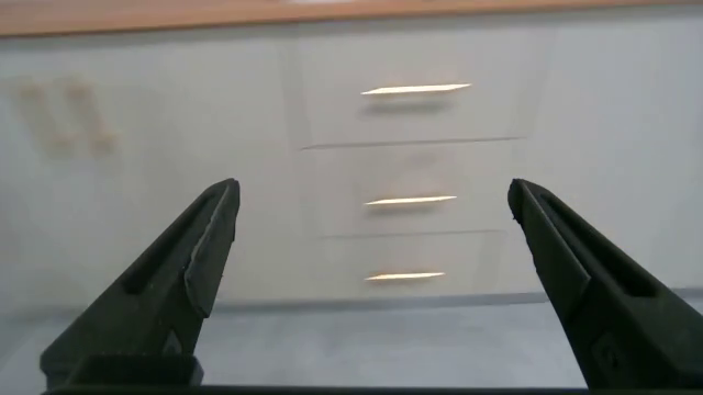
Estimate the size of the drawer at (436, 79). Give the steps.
True size ~ 38.3 cm
Endpoints: (303, 84), (541, 76)
Size in the image = sqrt((541 - 303)**2 + (84 - 76)**2) = 238 px
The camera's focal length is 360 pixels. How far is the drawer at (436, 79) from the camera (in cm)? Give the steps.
Depth = focal length * true size / size in the image = 360 * 38.3 / 238 = 57.9 cm
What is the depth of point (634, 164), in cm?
66.7
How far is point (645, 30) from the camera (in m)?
0.527
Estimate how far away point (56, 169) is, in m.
0.686
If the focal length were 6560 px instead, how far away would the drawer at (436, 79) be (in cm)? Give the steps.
Depth = focal length * true size / size in the image = 6560 * 38.3 / 238 = 1055.7 cm
